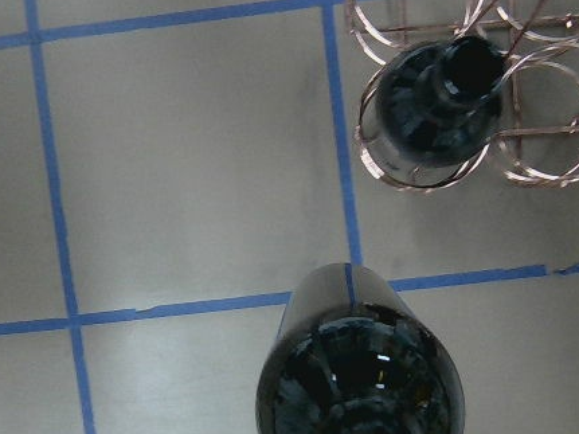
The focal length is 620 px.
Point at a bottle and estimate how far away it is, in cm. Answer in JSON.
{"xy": [419, 118], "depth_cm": 33.3}
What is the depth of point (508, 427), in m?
0.522
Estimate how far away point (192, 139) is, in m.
0.513
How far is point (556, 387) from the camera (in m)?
0.518
